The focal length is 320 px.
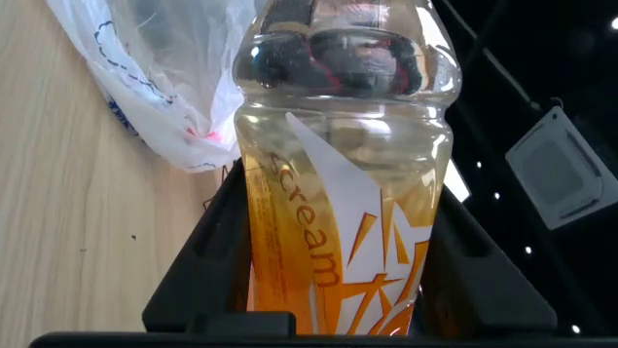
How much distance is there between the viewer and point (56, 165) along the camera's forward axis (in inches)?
8.09

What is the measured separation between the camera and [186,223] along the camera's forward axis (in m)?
0.41

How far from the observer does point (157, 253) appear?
0.30 meters

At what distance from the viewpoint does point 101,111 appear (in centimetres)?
27.6

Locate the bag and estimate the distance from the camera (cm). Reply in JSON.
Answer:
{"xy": [143, 78], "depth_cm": 28.5}

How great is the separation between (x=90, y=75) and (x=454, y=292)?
32.3cm

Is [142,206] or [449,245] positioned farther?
[142,206]

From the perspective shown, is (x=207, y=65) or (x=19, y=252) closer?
(x=19, y=252)

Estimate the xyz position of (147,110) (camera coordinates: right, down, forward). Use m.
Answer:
(-0.147, -0.058, 0.286)

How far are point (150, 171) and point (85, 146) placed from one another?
0.10 meters

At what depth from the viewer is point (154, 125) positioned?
0.980 ft

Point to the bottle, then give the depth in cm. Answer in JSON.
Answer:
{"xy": [344, 184], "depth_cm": 8.0}

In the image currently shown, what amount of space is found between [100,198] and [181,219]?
0.16 metres

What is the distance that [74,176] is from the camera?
219 millimetres

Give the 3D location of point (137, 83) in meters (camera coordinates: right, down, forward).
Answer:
(-0.152, -0.081, 0.279)

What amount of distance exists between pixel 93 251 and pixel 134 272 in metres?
0.05

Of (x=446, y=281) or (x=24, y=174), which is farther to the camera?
(x=24, y=174)

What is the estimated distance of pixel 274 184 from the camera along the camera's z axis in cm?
8.4

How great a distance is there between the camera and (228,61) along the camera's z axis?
1.524 feet
